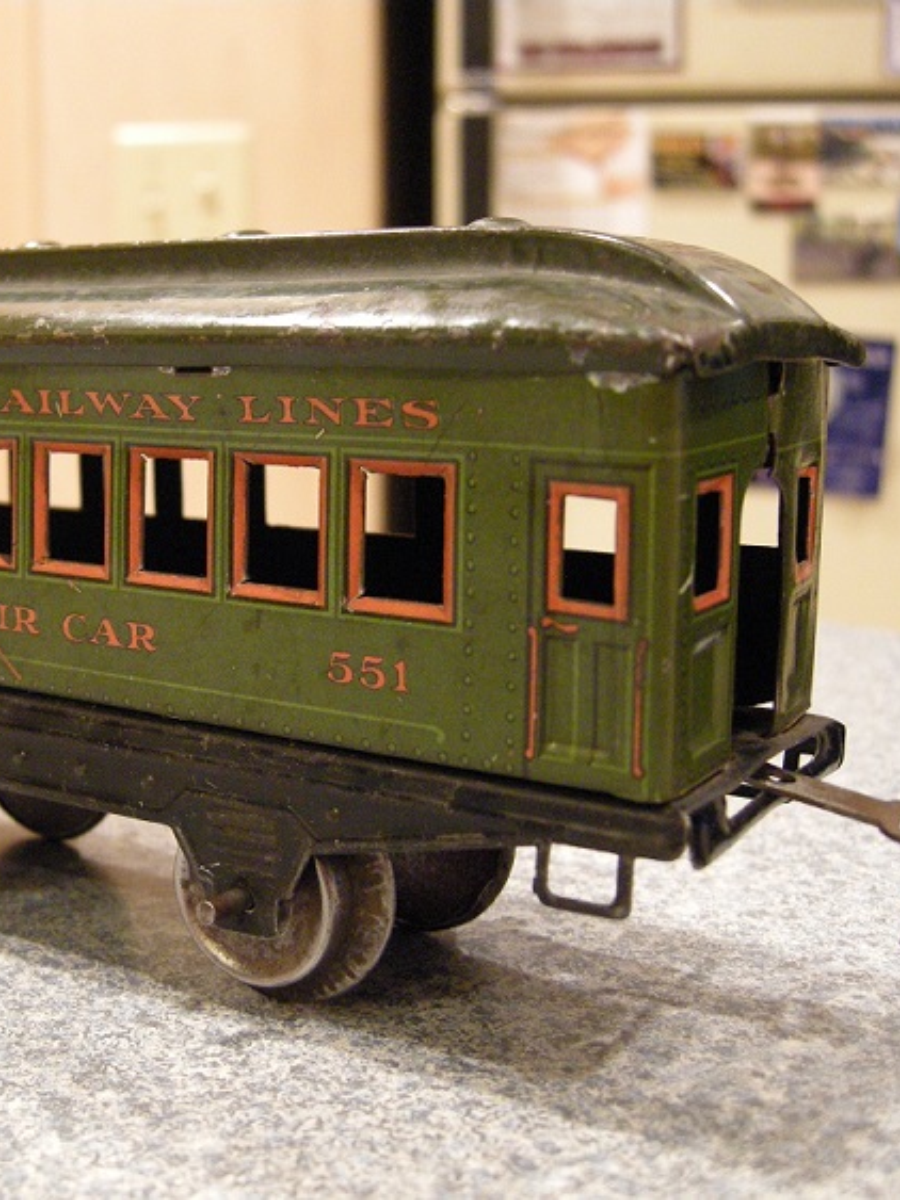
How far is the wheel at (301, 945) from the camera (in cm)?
18.5
